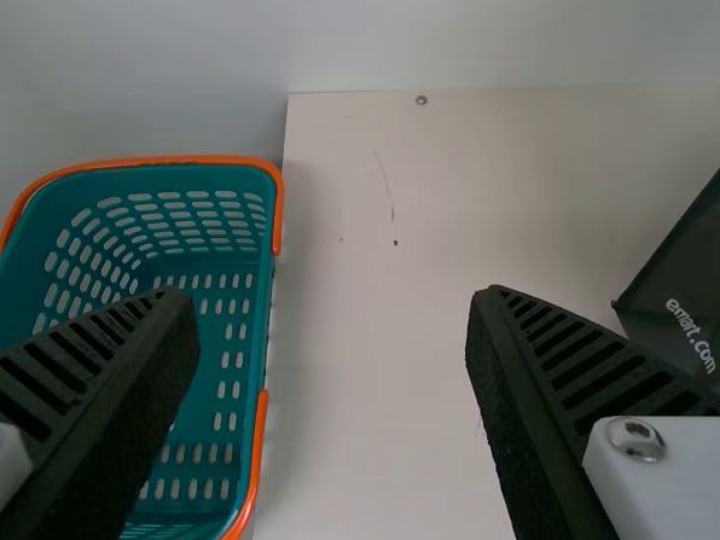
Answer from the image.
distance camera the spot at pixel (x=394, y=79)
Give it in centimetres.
58.6

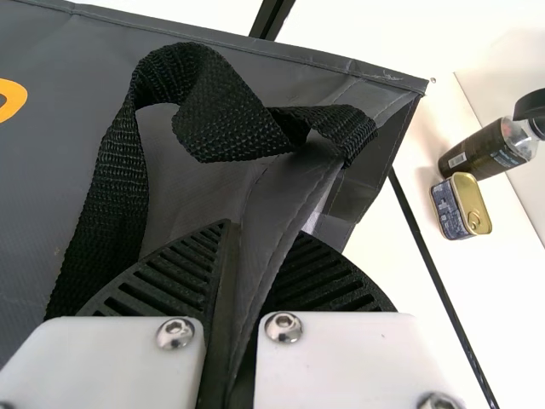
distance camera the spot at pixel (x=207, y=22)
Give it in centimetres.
37.4

